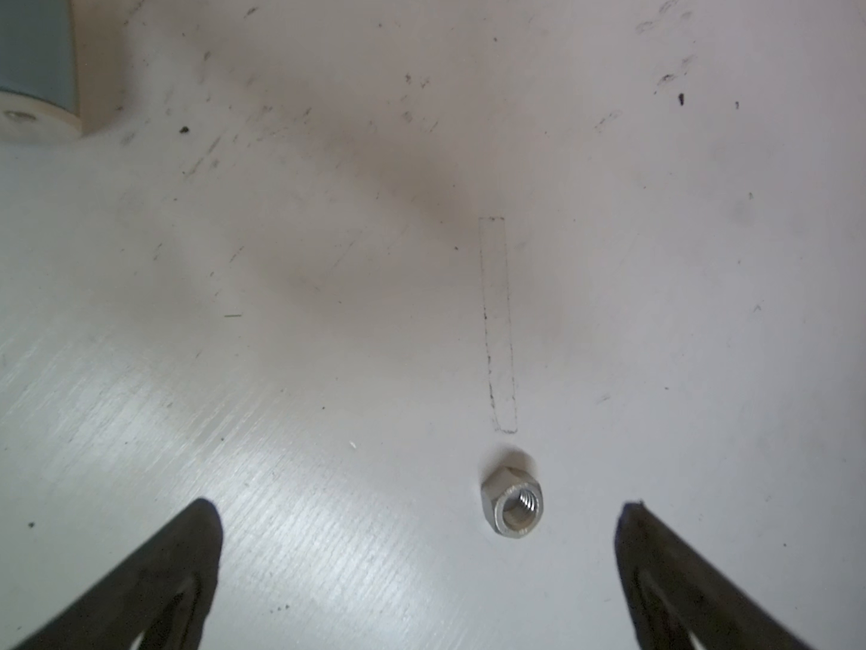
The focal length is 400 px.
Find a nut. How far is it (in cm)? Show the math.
Pixel: (510, 490)
Opposite edges: (487, 478), (534, 525)
Size in the image = √((534 - 487)² + (525 - 478)²) = 66 px
Real size ≈ 2.8 cm
Distance = focal length × real size / size in the image = 400 × 2.8 / 66 = 17.0 cm
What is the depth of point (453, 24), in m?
0.159
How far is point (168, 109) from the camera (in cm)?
13.2
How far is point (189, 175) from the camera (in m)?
0.135
